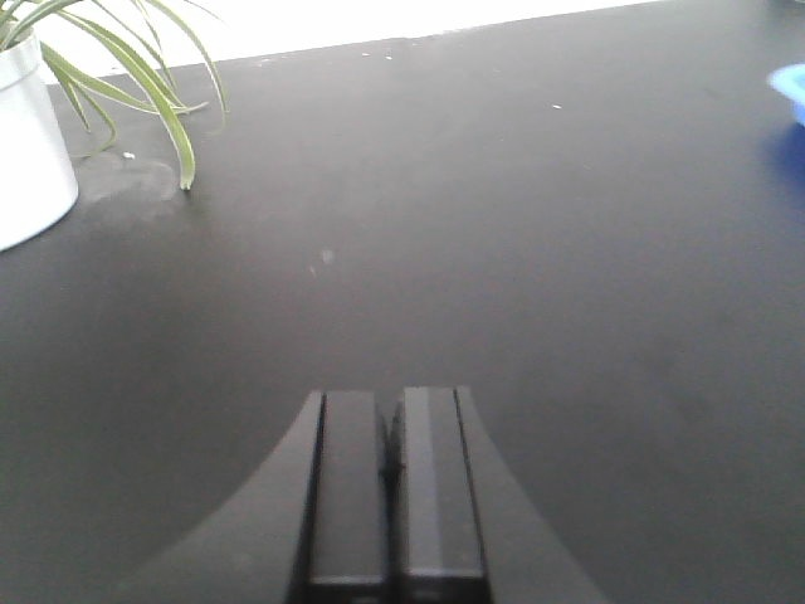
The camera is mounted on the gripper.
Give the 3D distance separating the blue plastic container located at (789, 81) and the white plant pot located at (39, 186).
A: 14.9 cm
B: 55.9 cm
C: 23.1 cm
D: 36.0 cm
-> B
